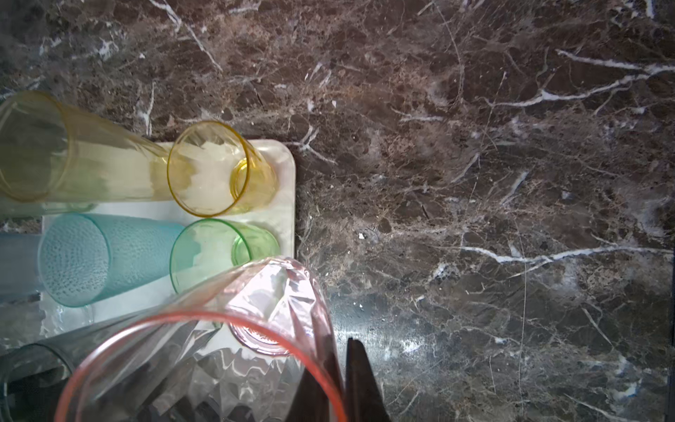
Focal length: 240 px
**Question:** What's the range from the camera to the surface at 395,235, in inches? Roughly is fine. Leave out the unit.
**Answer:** 11

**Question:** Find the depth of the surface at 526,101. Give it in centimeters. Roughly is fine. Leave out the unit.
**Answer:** 26

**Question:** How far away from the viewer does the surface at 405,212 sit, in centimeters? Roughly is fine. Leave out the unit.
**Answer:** 28

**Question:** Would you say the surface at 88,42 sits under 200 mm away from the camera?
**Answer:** Nope.

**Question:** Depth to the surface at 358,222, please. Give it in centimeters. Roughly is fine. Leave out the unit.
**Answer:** 29

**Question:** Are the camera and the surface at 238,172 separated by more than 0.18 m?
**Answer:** Yep.

